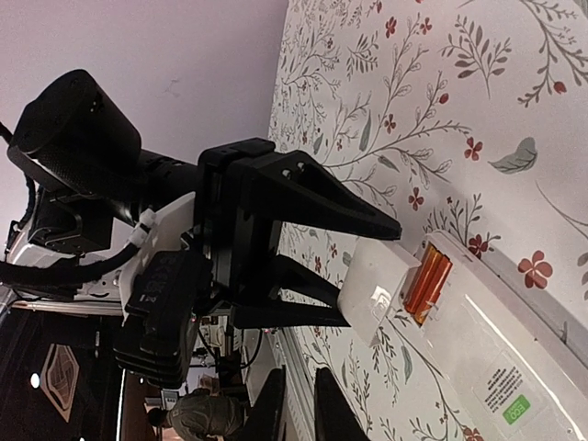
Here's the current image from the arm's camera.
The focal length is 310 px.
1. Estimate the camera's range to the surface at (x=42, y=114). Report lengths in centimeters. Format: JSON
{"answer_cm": 12.5}
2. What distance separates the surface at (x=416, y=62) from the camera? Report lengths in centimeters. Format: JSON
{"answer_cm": 18.0}
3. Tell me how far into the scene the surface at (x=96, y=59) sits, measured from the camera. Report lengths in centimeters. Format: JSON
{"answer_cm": 49.5}
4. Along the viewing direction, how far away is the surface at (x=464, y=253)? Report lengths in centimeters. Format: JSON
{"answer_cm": 13.8}
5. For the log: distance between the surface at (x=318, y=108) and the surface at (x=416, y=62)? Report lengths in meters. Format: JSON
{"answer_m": 0.183}
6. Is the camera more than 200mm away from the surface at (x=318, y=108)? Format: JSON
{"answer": true}
